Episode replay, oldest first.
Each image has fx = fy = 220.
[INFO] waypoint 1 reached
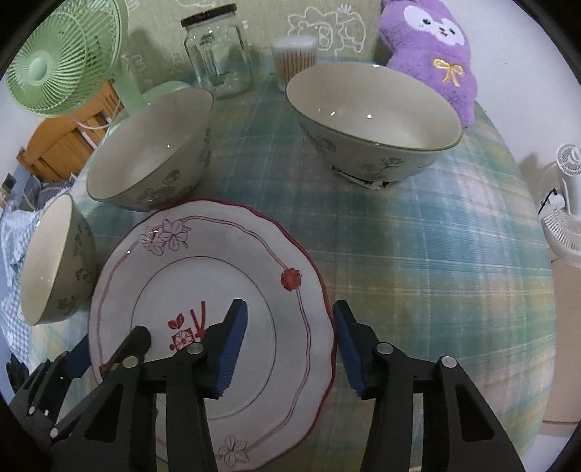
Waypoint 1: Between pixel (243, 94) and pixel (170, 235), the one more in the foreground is pixel (170, 235).
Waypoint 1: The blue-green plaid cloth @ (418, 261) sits 14.1 centimetres from the camera.
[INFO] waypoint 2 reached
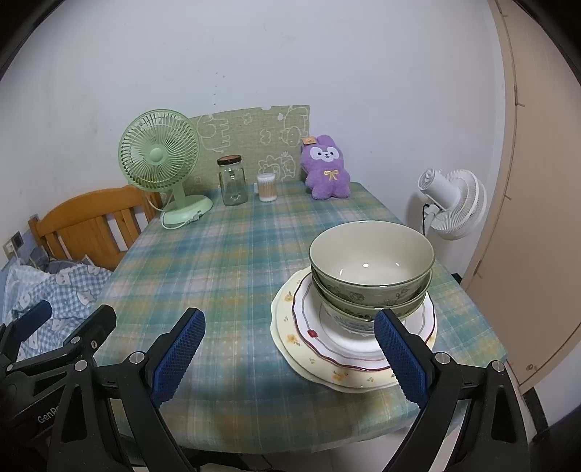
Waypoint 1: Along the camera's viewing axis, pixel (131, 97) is 22.7 centimetres out.
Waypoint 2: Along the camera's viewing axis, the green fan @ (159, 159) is 42.9 centimetres out.
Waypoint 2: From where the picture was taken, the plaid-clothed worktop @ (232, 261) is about 41.6 centimetres away.
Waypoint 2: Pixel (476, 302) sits 100.8 centimetres from the camera.
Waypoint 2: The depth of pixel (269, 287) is 35.8 centimetres.
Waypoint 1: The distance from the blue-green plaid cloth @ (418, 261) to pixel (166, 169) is 17.8 centimetres.
